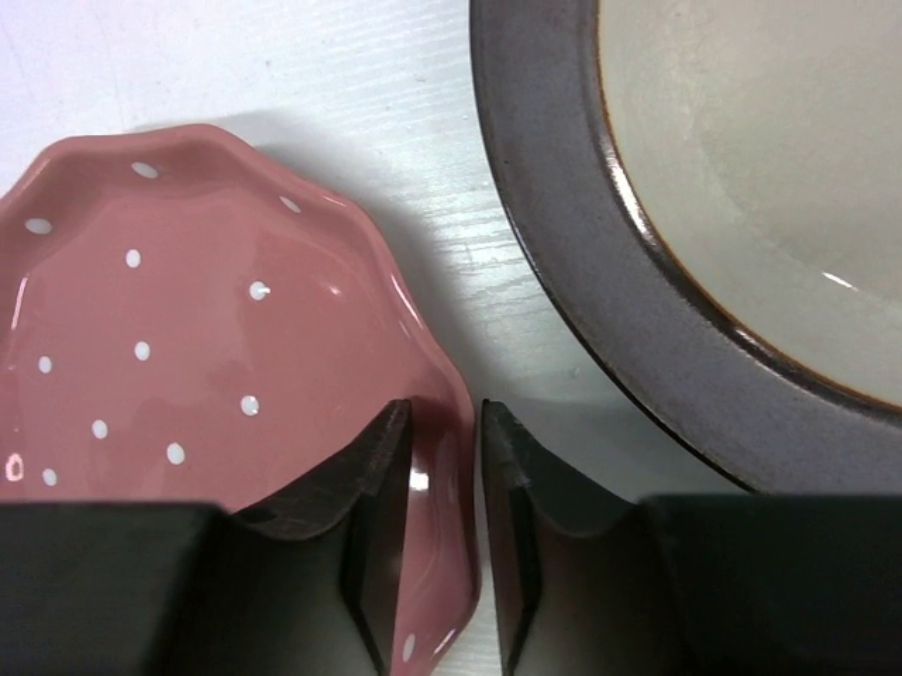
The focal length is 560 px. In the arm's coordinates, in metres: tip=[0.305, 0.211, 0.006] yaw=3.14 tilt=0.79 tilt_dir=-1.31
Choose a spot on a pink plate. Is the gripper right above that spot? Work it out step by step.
Pink plate: at (214, 323)
Going straight down, the gripper lands at: (446, 413)
Gap right in the image ~ -0.070 m
Gap up in the image ~ 0.024 m
Image right, in the arm's axes = (cos(yaw), sin(yaw)) = (cos(3.14), sin(3.14)) = (-1.000, 0.002)
Image up, in the arm's axes = (-sin(yaw), cos(yaw)) = (-0.002, -1.000)
Move = gap right * image right + gap up * image up = -0.070 * (-1.000, 0.002) + 0.024 * (-0.002, -1.000) = (0.070, -0.024) m
Target = tip + move = (0.305, 0.211) + (0.070, -0.024) = (0.375, 0.187) m
Distance to move = sqrt(0.070**2 + (-0.024)**2) = 0.074 m
Lined up (within 0.02 m)? 0.074 >= 0.02, so no
